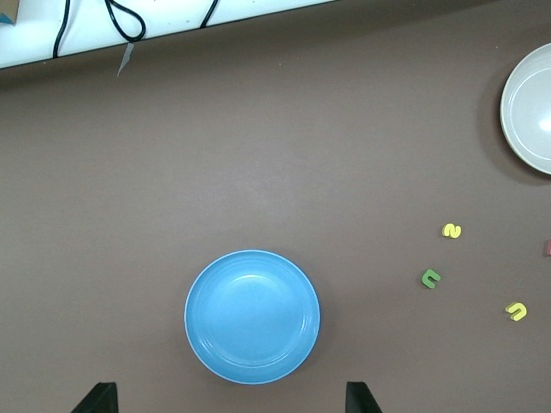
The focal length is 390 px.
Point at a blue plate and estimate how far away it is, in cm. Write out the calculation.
Location: (252, 315)
Endpoints: (185, 317), (319, 317)
Size in pixels = 319 - 185 = 134 px
True size ~ 19.6 cm
Distance from the camera = focal length * true size / size in pixels = 390 * 19.6 / 134 = 57.0 cm
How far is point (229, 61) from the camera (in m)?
0.58
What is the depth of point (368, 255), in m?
0.58
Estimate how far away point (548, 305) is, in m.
0.58
